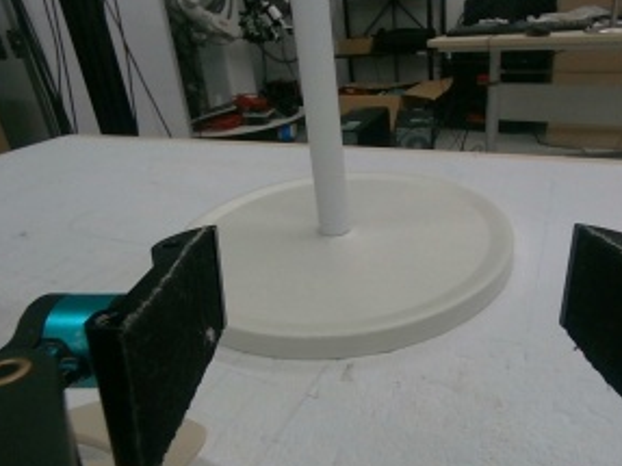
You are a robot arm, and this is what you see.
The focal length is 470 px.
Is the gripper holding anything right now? No, its jaws are empty.
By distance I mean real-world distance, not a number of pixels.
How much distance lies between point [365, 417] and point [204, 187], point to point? 301 millimeters
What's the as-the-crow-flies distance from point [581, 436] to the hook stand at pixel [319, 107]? 190 millimeters
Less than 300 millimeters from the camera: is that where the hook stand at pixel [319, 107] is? Yes
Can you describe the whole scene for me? A white pole rises from a round, off-white base on a white tabletop, with two dark gripper jaws open in the foreground. The left jaw has a shiny teal part beside it. Behind the table is a cluttered room with shelves, cardboard boxes, another table and assorted equipment.
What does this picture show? It shows an open gripper facing a white pole on a round base, standing on a white table in a cluttered workspace.
